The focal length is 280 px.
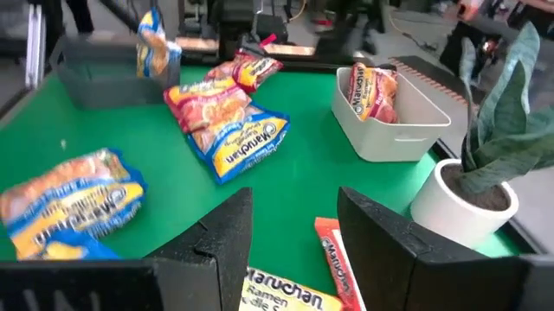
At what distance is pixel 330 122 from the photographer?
548 millimetres

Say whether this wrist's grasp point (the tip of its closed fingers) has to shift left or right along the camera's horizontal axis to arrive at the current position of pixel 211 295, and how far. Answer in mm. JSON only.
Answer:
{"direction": "left", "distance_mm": 23}

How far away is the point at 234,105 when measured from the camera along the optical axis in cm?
49.3

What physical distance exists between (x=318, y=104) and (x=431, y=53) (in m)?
3.554

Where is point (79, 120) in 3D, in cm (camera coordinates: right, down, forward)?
(-31.8, -5.8, 45.9)

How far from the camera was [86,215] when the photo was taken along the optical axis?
0.303 meters

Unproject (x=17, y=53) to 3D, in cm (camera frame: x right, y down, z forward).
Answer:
(-53.0, -21.3, 58.3)

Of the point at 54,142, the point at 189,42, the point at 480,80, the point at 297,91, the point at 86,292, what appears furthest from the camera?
the point at 480,80

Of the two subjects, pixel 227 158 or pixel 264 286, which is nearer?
pixel 264 286

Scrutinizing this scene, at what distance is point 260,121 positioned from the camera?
43.6cm

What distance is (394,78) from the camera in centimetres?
55.6

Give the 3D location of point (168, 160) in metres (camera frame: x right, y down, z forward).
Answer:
(-0.156, 0.006, 0.416)

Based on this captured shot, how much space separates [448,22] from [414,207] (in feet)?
18.164

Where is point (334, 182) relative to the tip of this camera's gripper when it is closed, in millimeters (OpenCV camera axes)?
(77, 20, 314)

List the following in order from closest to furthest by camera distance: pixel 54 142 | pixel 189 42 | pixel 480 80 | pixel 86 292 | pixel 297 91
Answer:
pixel 86 292 → pixel 54 142 → pixel 297 91 → pixel 189 42 → pixel 480 80

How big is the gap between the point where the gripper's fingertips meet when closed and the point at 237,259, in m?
0.041

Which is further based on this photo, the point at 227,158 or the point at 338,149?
the point at 338,149

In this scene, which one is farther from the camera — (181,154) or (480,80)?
(480,80)

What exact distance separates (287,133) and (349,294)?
0.956 feet

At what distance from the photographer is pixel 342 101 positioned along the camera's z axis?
0.518 m

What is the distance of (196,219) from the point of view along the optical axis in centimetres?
34.4

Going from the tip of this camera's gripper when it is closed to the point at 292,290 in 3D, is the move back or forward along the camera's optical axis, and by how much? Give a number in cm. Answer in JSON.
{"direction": "forward", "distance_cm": 14.6}

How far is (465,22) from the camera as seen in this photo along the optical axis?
294.4 cm

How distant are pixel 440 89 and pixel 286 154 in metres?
2.776

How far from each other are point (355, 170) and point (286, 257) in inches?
7.67

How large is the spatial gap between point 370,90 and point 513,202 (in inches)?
10.87

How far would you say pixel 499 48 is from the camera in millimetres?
2810
